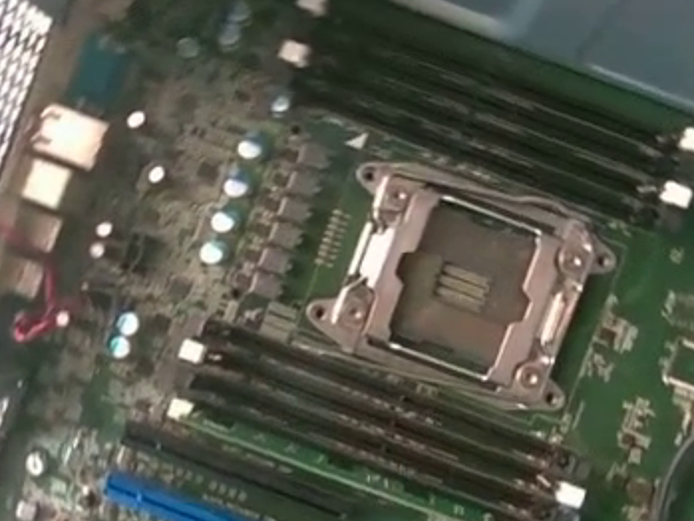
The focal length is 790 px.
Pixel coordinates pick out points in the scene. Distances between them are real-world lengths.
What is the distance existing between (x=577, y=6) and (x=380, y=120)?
8.3cm

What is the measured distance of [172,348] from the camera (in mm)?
302

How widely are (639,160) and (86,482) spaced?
0.805 feet

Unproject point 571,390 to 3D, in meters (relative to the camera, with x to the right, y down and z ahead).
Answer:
(0.086, 0.050, 0.296)

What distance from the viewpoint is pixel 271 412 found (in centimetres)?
29.6

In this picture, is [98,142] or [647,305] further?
[647,305]

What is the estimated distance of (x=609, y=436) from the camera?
0.295 m

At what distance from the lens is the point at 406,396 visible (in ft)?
0.966

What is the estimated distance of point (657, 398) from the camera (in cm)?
29.4

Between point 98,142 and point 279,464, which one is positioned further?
point 279,464

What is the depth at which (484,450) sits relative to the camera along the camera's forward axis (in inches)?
11.53

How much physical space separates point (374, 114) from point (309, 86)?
0.089 ft

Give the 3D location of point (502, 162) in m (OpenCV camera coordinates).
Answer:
(0.059, -0.037, 0.297)

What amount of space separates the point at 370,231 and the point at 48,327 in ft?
0.424

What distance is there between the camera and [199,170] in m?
0.302

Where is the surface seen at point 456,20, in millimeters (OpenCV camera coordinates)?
(42, -91, 300)

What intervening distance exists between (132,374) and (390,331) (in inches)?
3.99

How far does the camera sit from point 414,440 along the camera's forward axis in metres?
0.295

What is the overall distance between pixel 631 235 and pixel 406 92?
0.102 m

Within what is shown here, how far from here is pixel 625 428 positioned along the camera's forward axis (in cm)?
29.5
